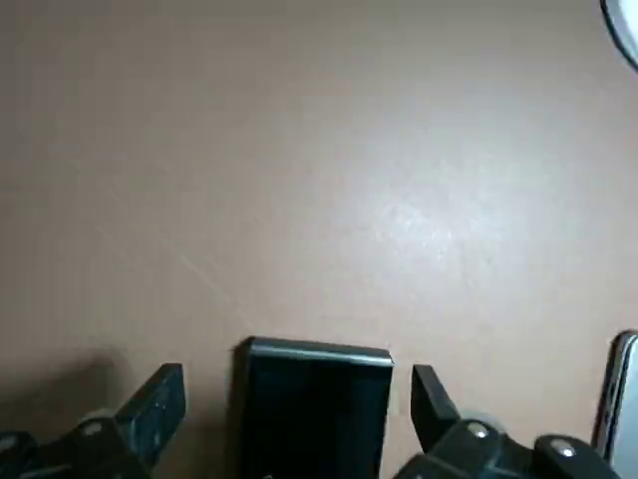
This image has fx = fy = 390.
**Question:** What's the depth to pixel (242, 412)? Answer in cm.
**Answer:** 20.3cm

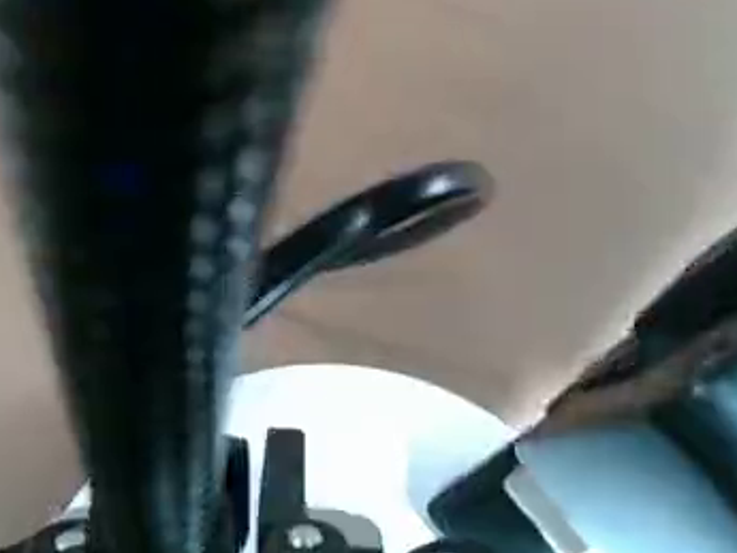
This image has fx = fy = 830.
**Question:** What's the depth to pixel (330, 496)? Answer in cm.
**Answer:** 18.3cm

